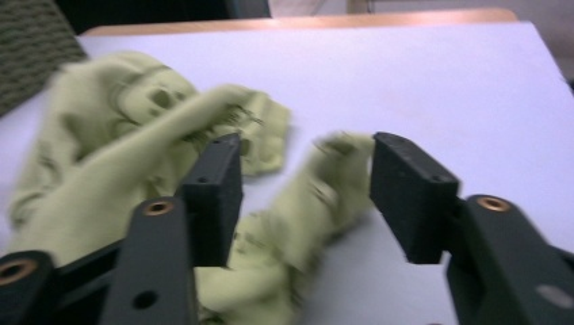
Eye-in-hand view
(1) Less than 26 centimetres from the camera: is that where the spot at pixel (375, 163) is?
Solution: Yep.
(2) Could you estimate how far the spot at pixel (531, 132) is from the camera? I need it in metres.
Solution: About 0.218 metres.
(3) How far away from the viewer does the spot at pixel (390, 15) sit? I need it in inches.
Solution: About 18.0 inches.
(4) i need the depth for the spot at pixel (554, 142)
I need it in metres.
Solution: About 0.208 metres.
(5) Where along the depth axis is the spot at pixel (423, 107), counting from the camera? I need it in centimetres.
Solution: About 25.8 centimetres.
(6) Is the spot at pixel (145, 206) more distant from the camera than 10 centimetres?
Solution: Nope.
